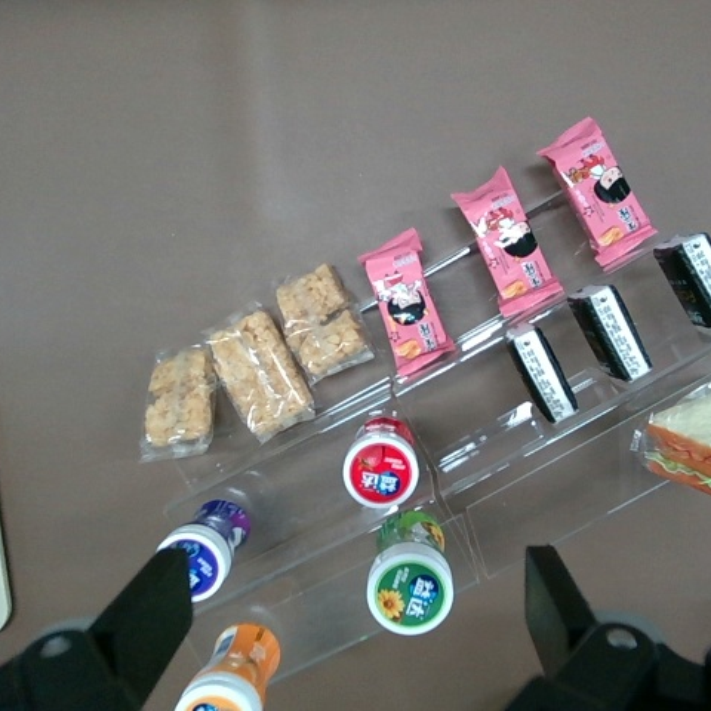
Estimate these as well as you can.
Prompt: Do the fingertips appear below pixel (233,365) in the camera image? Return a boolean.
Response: true

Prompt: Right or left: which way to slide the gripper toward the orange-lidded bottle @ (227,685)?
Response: left

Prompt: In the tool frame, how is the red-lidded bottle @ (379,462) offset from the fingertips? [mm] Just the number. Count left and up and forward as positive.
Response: [+6, -57, +256]

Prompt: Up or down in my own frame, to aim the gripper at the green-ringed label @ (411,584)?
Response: down

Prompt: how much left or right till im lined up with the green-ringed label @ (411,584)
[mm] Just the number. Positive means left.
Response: -16

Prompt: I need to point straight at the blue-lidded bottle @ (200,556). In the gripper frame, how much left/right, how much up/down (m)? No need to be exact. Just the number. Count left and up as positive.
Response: [+0.14, -0.13]

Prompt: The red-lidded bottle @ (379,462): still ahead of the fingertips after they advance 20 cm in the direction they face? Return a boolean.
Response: true

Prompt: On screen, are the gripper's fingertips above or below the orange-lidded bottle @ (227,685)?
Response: above

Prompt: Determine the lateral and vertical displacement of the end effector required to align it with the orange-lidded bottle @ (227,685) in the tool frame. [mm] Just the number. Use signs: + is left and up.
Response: [+104, -188]

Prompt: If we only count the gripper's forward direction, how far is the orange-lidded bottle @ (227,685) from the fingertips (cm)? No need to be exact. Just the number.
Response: 19

